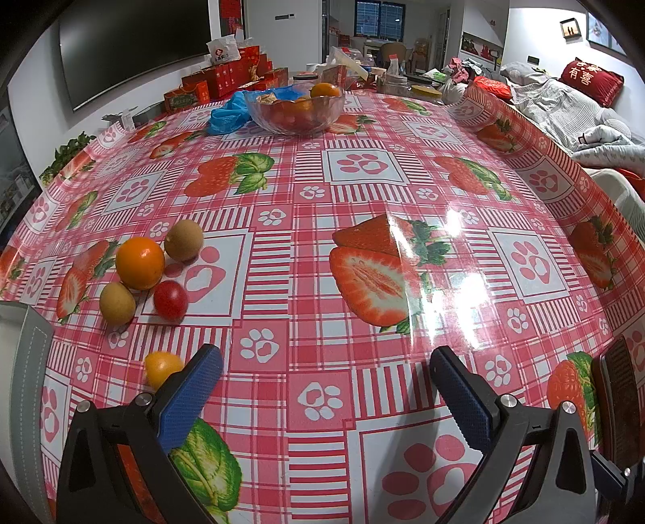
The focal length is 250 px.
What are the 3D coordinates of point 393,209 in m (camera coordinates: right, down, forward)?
(0.052, -0.050, 0.179)

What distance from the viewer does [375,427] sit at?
94 millimetres

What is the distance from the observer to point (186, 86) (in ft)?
4.038

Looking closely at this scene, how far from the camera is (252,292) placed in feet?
0.447

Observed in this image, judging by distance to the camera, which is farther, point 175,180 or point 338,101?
point 338,101

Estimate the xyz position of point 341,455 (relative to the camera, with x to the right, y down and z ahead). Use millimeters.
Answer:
(7, 78, 87)

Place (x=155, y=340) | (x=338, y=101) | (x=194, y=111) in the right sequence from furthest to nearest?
(x=194, y=111) → (x=338, y=101) → (x=155, y=340)

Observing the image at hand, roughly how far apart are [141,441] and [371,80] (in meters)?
1.142

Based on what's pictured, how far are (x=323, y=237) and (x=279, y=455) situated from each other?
0.129m

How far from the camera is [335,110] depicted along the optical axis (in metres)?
0.248

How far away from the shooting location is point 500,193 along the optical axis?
8.19 inches

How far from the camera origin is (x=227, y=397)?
3.99 inches

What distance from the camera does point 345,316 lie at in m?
0.128

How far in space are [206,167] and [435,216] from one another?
0.229 m

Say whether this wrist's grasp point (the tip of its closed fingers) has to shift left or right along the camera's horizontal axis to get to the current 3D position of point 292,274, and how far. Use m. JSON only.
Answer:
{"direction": "left", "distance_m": 0.019}

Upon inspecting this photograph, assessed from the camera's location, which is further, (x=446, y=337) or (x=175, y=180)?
(x=175, y=180)

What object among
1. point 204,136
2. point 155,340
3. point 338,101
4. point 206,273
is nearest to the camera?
point 155,340

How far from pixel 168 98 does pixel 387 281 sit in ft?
7.184

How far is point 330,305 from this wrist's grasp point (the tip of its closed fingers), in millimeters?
19

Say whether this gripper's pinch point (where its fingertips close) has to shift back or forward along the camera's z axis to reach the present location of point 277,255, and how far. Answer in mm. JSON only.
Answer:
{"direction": "forward", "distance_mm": 22}

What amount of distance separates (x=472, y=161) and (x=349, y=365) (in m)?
0.286

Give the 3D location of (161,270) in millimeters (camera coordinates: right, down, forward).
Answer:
(-103, -3, 133)

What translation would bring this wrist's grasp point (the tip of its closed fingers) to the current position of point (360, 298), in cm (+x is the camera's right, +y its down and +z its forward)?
(2.0, -2.2, 0.4)

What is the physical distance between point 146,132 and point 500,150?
2.121ft

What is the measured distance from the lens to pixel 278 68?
224.9 cm

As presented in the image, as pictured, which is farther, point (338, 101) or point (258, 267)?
point (338, 101)

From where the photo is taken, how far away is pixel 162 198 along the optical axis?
0.196 metres
